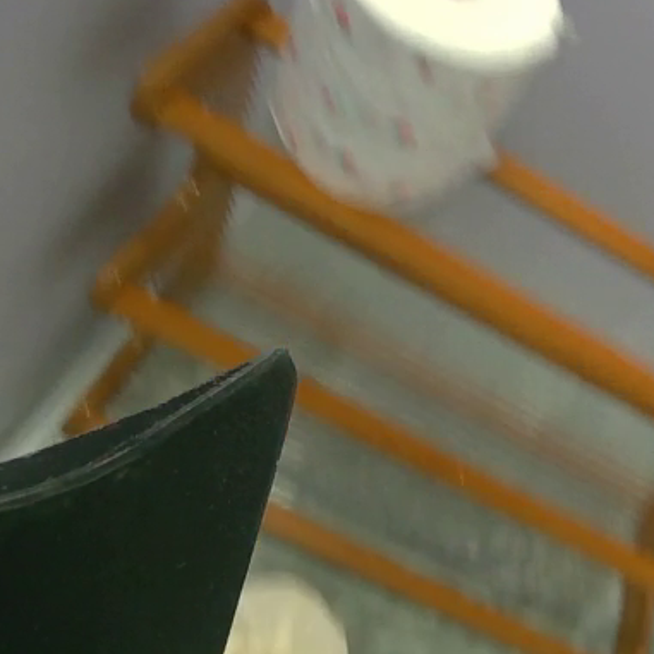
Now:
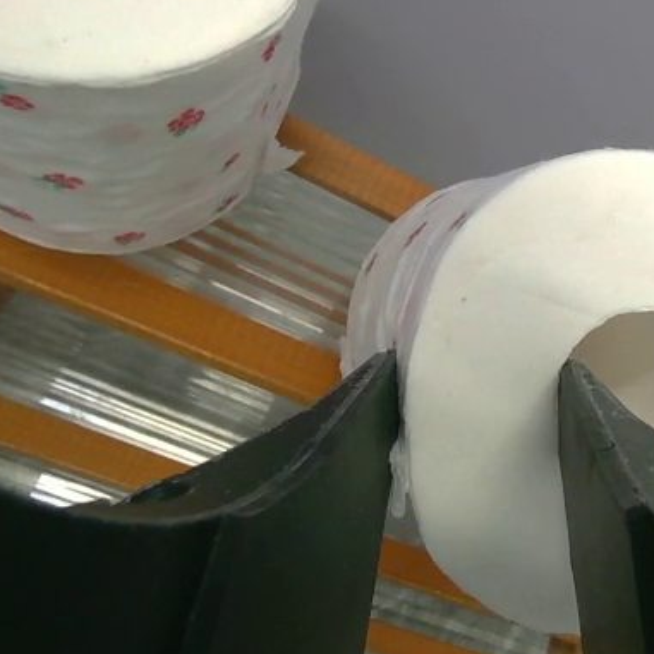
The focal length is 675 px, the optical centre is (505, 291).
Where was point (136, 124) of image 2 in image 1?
[470, 97]
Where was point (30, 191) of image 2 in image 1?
[379, 144]
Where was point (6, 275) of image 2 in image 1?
[324, 211]
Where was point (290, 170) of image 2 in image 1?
[490, 177]
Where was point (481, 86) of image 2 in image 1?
[575, 157]
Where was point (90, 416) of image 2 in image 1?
hidden
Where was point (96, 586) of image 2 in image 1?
on the gripper
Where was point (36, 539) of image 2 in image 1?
on the gripper
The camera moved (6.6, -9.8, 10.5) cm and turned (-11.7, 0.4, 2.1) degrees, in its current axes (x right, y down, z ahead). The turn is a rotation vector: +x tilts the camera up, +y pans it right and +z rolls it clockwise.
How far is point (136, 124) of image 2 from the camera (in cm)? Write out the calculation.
In image 1: (470, 97)
Lens distortion: small
Corrected for the turn = (470, 97) rotated by (11.7, -0.4, -2.1) degrees = (452, -62)
Disparity in x = 452 - 136 = 316 px
Pixels from centre = 452 - 505 = -53 px
Depth = (focal length * move right - pixels from centre * move ahead) / disparity = (675 * 6.6 - (-53) * 10.5) / 316 = (4455 - (-556.5)) / 316 = 5011.5 / 316 = 15.9 cm
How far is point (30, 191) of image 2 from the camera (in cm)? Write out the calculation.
In image 1: (379, 144)
Lens distortion: too large to triangulate
Depth by eye ≈ 18.0 cm
